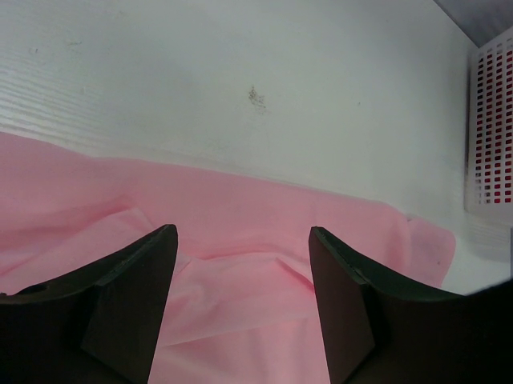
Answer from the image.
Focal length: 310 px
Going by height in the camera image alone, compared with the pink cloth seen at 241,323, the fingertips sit higher.
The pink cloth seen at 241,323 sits 12 centimeters from the gripper's fingertips.
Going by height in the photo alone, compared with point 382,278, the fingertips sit higher.
